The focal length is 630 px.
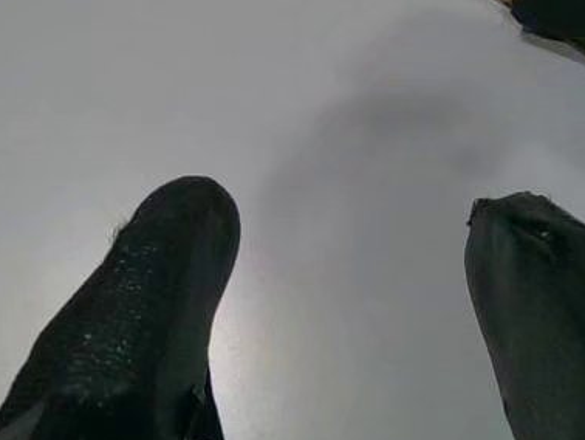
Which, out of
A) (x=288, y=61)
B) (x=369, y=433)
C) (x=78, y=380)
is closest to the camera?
(x=78, y=380)

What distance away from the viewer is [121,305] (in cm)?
6.7

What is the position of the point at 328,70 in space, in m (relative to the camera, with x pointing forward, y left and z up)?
(0.261, -0.015, 0.063)

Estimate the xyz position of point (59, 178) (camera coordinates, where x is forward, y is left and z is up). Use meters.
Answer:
(0.247, 0.091, 0.016)

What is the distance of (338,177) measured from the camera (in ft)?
0.77

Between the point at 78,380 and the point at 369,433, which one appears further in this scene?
the point at 369,433

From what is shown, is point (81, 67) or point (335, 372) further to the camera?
point (81, 67)

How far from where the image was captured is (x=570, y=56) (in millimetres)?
252

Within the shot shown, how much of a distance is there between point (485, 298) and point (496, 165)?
0.15m

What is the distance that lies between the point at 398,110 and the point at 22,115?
158mm

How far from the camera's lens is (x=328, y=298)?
0.21m

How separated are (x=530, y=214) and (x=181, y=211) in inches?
1.80

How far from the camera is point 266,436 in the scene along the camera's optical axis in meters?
0.19

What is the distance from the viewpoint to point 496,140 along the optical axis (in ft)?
0.77

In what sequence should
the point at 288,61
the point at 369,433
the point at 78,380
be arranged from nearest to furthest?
the point at 78,380 < the point at 369,433 < the point at 288,61

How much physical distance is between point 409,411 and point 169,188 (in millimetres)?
123

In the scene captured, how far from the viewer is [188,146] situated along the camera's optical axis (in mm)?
248

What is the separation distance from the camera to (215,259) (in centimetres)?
8.6

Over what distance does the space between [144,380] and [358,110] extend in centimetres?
19.8

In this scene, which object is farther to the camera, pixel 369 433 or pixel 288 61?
pixel 288 61

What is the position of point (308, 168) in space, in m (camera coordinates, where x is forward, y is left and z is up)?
(0.237, -0.006, 0.020)

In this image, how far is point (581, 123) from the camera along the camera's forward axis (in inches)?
9.29

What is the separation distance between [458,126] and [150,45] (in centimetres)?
14.1
